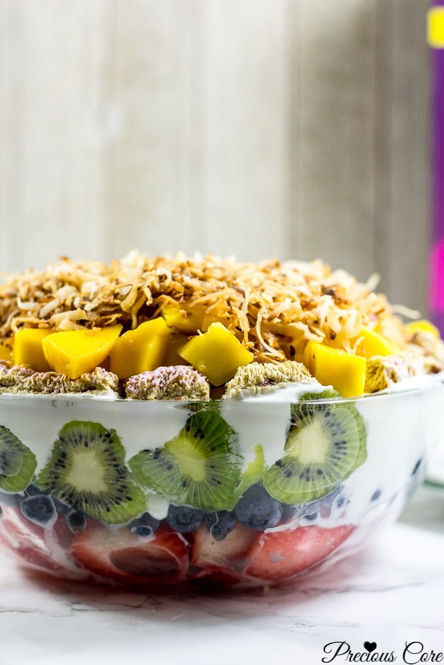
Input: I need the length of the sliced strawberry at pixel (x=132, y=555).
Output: 0.043 m.
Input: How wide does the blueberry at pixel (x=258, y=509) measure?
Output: 0.016 m.
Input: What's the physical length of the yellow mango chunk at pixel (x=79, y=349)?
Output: 0.026 m.
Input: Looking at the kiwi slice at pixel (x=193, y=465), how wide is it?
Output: 0.035 m.
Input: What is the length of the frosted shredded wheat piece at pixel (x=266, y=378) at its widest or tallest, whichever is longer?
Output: 0.029 m.
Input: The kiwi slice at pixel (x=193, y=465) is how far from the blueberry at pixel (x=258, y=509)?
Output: 0.029 m.
